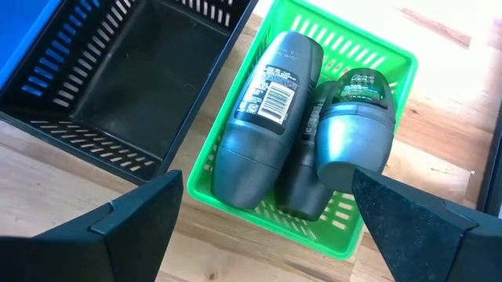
Query: Should someone behind the camera, looking the same way, grab the black basket at (105, 91) with their left or right hand if they want to reach across their body?
Result: right
Query: Which way should a virtual pan shift the view, left or right, so that the black basket at (105, 91) drifts toward the centre?
Result: left
